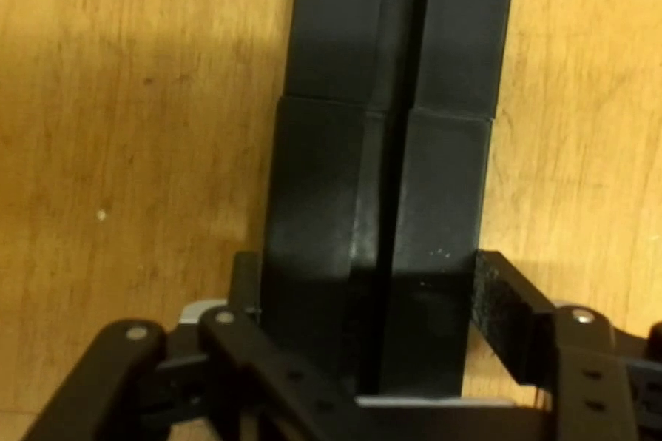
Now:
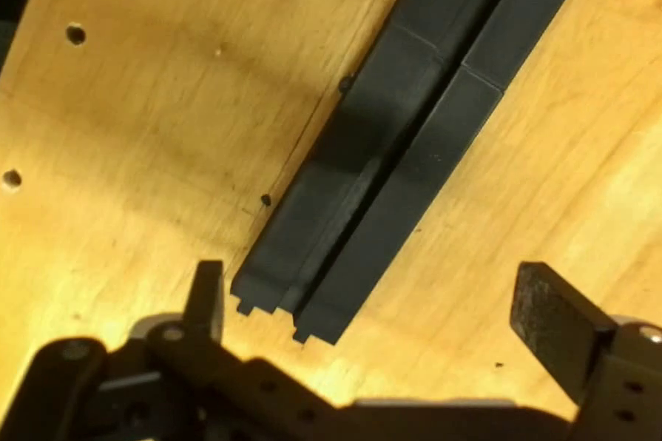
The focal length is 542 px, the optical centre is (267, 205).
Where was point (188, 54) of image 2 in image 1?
[59, 234]
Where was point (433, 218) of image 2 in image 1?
hidden
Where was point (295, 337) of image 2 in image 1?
out of view
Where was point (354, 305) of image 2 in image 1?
out of view
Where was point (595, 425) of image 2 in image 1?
on the gripper
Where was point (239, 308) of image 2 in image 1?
out of view
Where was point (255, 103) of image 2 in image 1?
[183, 265]
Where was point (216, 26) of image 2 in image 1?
[85, 180]
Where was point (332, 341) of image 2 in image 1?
out of view
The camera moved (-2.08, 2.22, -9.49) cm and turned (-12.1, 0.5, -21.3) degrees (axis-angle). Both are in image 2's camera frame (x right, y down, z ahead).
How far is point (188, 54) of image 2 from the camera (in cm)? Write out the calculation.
Same point in image 1: (59, 234)
Lens distortion: small
With the camera's turn undone = (59, 234) rotated by (12.1, -0.5, 21.3) degrees = (73, 40)
Shift in x = 73 - 188 = -115 px
Pixels from centre = 73 - 267 = -194 px
Depth = (focal length · move right - pixels from centre · move ahead) / shift = (542 · (-2.08) - (-194) · (-9.49)) / (-115) = (-1127.36 - 1841.06) / (-115) = -2968.42 / (-115) = 25.8 cm
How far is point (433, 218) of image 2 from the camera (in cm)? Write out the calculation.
Same point in image 1: hidden, so can't triangulate
Depth by eye ≈ 28.5 cm
